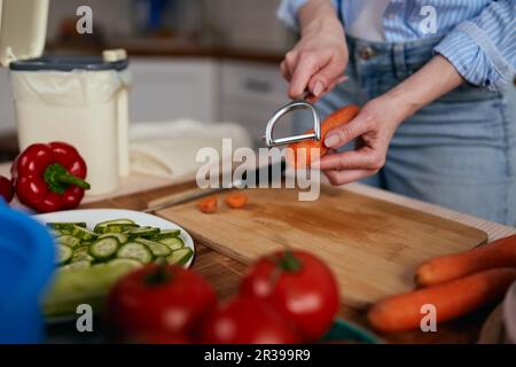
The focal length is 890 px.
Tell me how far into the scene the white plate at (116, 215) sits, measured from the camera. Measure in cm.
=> About 111.0 cm.
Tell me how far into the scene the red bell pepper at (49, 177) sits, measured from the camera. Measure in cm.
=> About 116.9 cm.
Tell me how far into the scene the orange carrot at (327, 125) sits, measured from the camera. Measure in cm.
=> About 115.2 cm.
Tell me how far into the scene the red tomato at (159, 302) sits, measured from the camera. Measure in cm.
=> About 77.2 cm.
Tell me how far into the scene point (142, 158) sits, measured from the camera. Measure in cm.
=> About 136.2 cm.
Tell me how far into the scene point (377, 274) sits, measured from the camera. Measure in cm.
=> About 98.3 cm.
